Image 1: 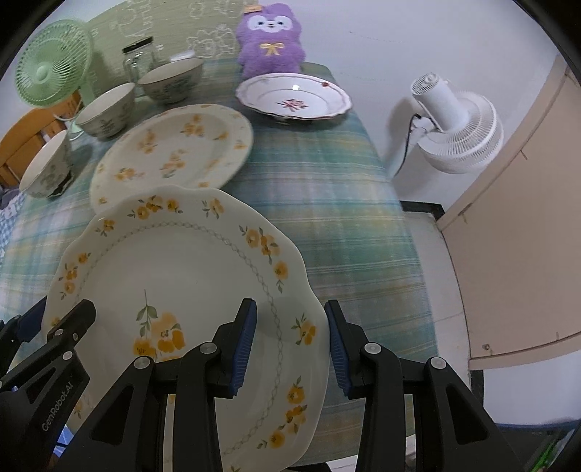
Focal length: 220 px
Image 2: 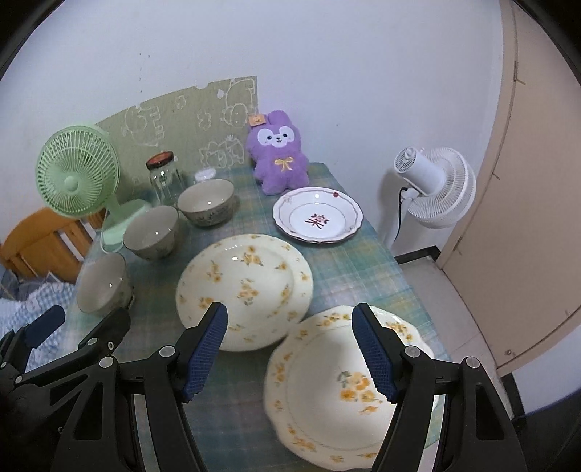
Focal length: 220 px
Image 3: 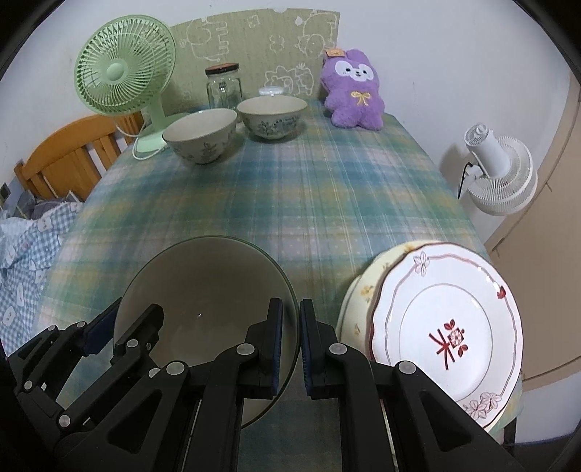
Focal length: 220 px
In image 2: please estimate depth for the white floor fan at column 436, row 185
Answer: ~0.56 m
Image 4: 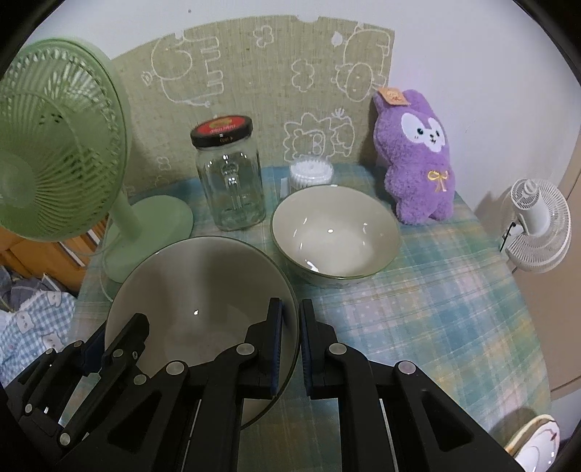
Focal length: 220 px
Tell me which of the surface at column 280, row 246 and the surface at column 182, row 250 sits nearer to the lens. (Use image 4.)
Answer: the surface at column 182, row 250
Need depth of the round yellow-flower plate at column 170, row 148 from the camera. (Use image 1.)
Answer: ~0.24 m
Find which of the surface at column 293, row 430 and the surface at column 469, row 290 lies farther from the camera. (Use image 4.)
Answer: the surface at column 469, row 290
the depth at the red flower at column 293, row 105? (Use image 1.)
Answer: ~0.30 m
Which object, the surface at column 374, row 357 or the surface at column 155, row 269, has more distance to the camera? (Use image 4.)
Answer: the surface at column 374, row 357
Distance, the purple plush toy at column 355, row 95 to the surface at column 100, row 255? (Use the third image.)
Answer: ~0.54 m
